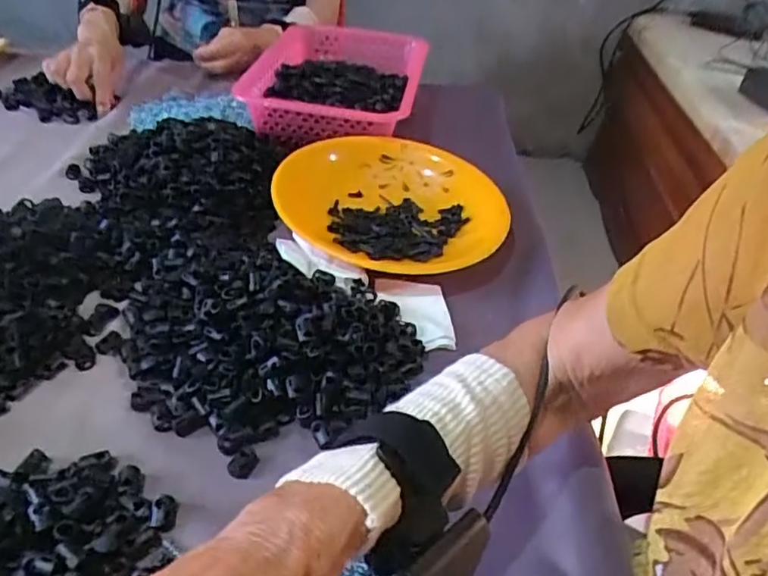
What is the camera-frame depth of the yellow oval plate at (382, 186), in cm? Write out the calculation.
Opposite edges: (270, 184), (511, 225)
Real size across the line of sight ≈ 26.2 cm
Apparent size = sqrt((511 - 270)^2 + (225 - 184)^2) = 244 px
Focal length ≈ 590 px
Depth = focal length * real size / apparent size = 590 * 26.2 / 244 = 63.4 cm
